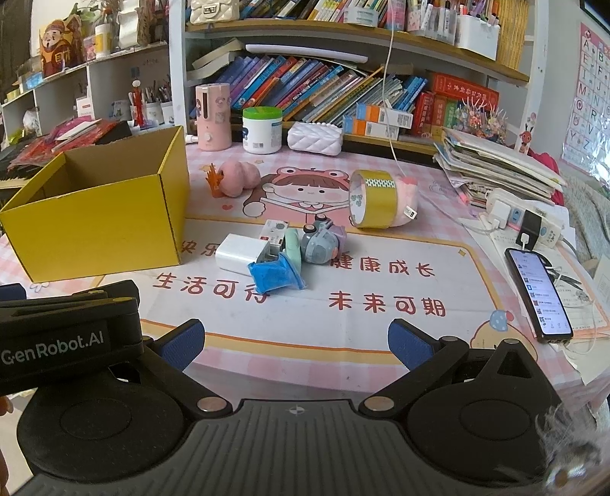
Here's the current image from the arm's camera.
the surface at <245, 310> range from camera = 11 inches
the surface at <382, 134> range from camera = 26 inches
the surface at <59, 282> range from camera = 11 inches
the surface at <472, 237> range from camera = 16 inches
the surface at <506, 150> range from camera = 19 inches
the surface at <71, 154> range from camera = 14 inches
